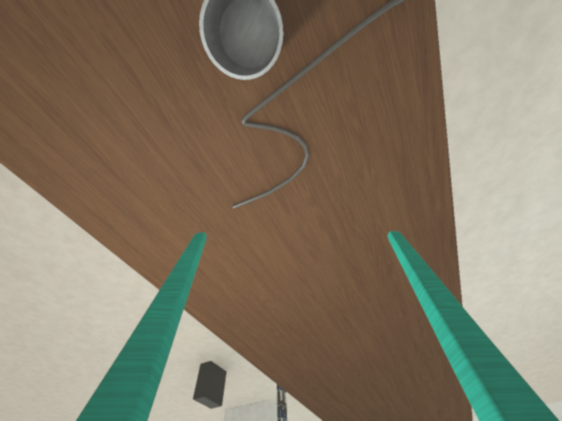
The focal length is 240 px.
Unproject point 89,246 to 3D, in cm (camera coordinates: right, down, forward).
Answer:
(-99.9, 18.5, 127.4)

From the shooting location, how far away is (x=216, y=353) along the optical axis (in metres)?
1.958

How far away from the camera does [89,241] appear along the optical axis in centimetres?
125.7

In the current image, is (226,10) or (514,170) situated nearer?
(226,10)

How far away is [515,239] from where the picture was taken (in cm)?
134.9

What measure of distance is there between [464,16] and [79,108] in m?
1.079

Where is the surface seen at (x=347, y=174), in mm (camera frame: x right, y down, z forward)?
(102, -56, 375)

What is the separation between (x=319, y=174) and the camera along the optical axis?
0.374 m

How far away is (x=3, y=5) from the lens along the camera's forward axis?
9.92 inches

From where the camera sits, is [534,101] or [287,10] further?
[534,101]

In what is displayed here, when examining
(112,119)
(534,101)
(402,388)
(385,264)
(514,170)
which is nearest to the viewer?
(112,119)

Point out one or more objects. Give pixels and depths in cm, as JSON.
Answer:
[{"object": "mug", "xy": [241, 35], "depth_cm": 26.9}]

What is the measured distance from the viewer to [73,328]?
169.7cm

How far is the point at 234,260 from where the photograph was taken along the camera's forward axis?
1.556 feet

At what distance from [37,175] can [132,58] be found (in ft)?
0.782

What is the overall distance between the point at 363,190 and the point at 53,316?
7.086 ft

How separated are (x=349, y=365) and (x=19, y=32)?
95.9 cm

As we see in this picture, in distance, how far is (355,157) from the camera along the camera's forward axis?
0.360 meters
